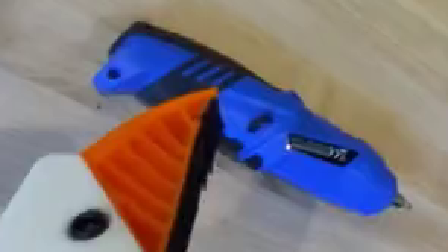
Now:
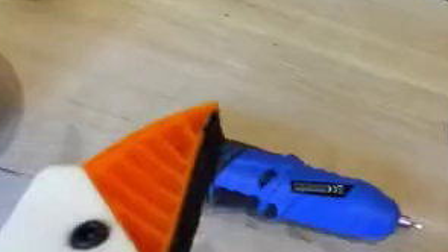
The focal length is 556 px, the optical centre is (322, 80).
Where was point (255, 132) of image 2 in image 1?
[249, 44]
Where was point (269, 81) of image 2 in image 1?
out of view
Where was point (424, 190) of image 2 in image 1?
[417, 157]
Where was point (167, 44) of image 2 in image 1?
out of view
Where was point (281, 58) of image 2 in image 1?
out of view
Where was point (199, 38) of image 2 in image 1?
out of view
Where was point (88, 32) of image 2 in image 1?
out of view
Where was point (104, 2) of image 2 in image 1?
out of view
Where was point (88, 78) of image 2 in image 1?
out of view
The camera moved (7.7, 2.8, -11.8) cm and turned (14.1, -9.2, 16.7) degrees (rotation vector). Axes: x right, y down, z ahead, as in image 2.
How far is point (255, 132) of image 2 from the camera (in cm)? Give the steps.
Match in image 1: (249, 44)
Lens distortion: small
With the camera's turn undone = (249, 44) rotated by (-14.1, 9.2, -16.7) degrees = (350, 190)
Disparity in x = 350 − 255 = 95 px
Pixels from centre = 350 − 322 = 28 px
Depth = (focal length × move right − pixels from centre × move ahead) ÷ disparity = (556 × 7.7 − 28 × (-11.8)) ÷ 95 = (4281.2 − (-330.4)) ÷ 95 = 4611.6 ÷ 95 = 48.5 cm
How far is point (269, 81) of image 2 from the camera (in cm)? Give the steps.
Match in image 1: out of view, so can't triangulate
Depth ≈ 51.9 cm
